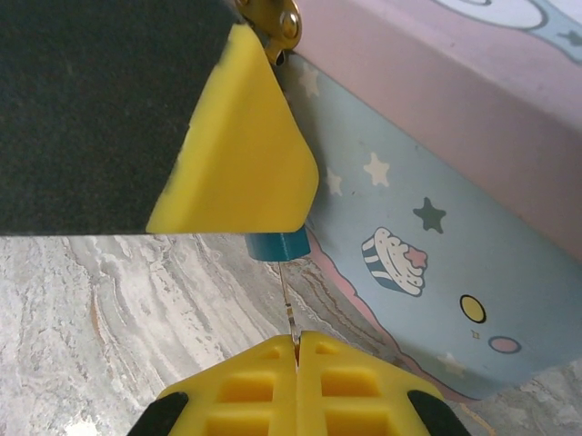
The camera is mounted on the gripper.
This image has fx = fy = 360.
In this picture, how far from the camera is the surface at (240,298) in centimetres? Return JSON.
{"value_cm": 14.9}

Looking at this photo, what's the depth of the surface at (106,408) in centimetres? Return JSON.
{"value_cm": 13.7}

Determine whether the surface at (18,302) is positioned farther from the camera than the surface at (371,395). Return JSON.
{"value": true}

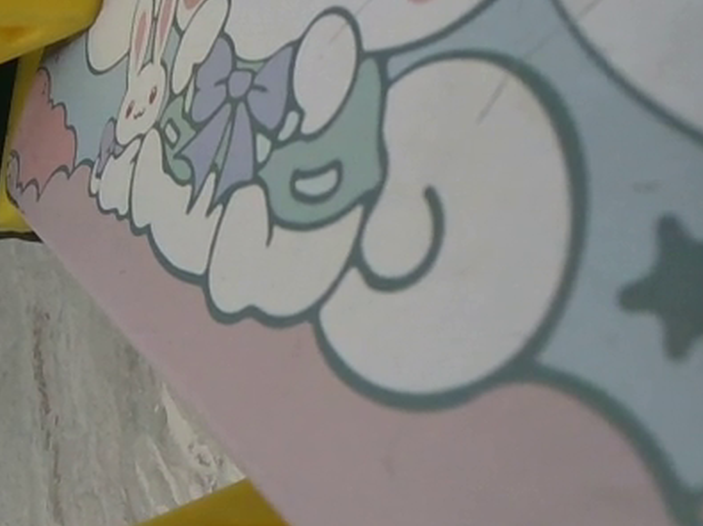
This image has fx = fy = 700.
In this picture, how far from the camera is the surface at (9,361) in centimetres? Return JSON.
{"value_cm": 35.3}

Looking at this photo, what's the depth of the surface at (349,441) in centimetres? Return JSON.
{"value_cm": 5.2}

Determine whether the surface at (251,509) is positioned farther from the camera than the surface at (104,429). Return JSON.
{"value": false}

